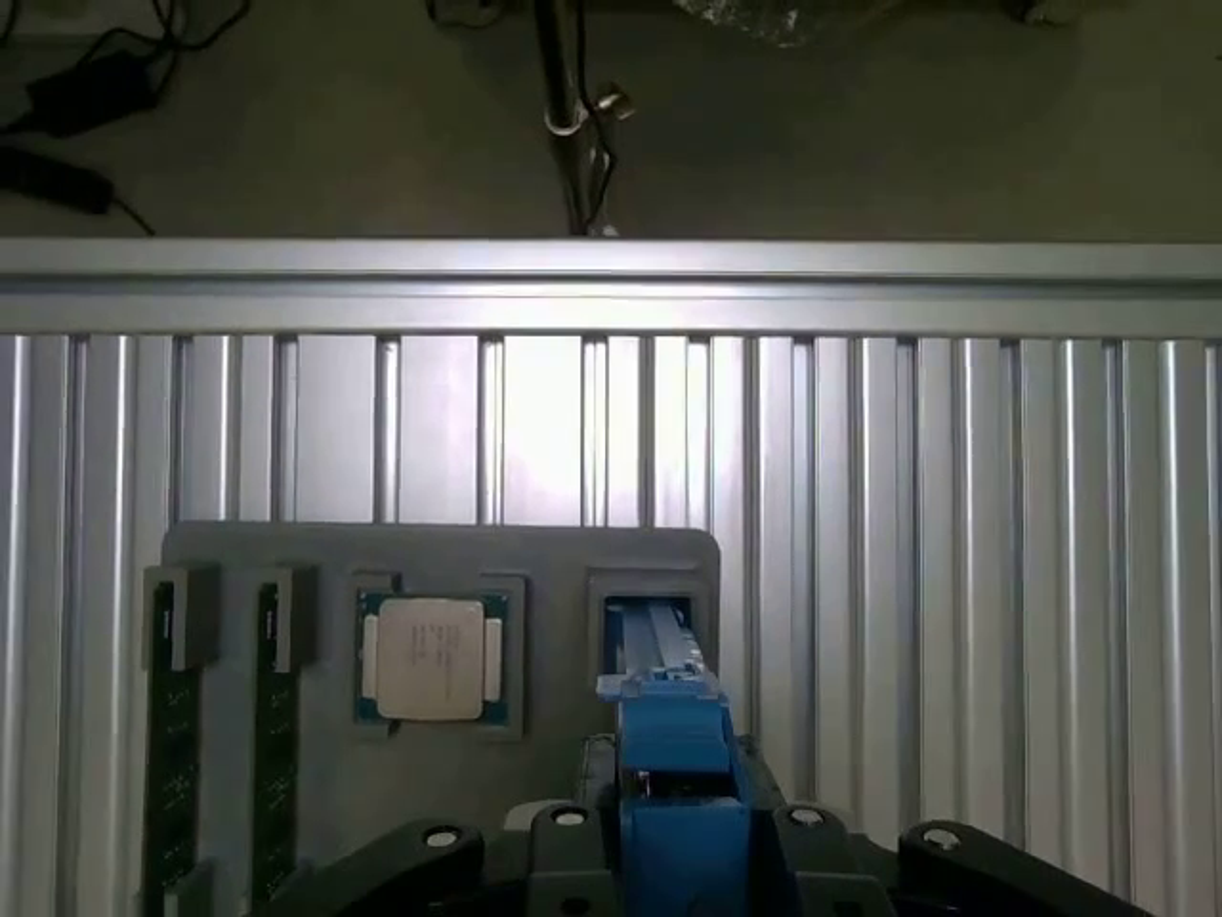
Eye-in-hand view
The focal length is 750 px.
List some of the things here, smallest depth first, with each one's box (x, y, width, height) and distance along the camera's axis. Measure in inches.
- green RAM module: [250, 575, 57, 331]; 10.2 in
- green RAM module: [143, 581, 57, 336]; 10.3 in
- gray plastic tray: [162, 523, 558, 392]; 10.7 in
- metal pole: [533, 0, 57, 235]; 17.7 in
- black power adapter: [21, 52, 137, 86]; 43.5 in

